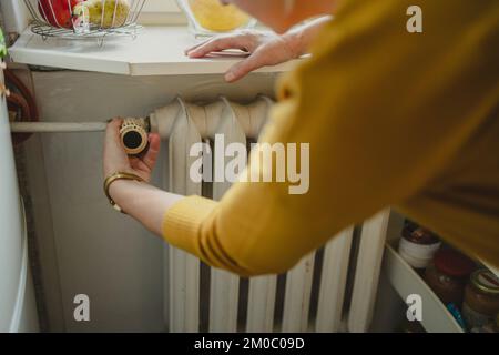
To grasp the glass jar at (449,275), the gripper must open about 0.1 m.
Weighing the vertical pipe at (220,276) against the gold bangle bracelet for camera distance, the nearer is the gold bangle bracelet.
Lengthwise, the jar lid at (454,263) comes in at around 0.1 m.
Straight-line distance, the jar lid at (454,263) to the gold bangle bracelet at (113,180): 0.8 m.
